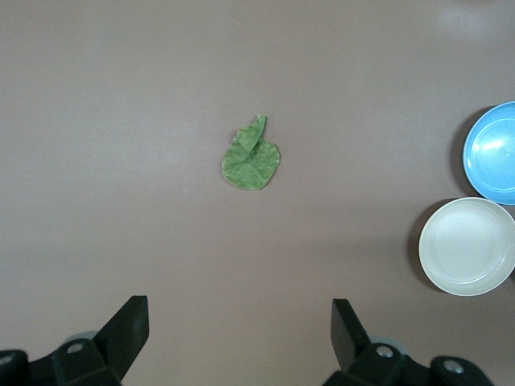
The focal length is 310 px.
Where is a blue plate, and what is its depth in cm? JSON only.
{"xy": [492, 153], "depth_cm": 60.7}
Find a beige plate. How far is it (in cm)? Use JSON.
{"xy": [467, 246], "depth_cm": 62.4}
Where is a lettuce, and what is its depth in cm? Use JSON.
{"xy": [251, 161], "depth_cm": 61.6}
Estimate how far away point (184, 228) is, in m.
0.633
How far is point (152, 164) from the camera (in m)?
0.623
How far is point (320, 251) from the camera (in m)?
0.634
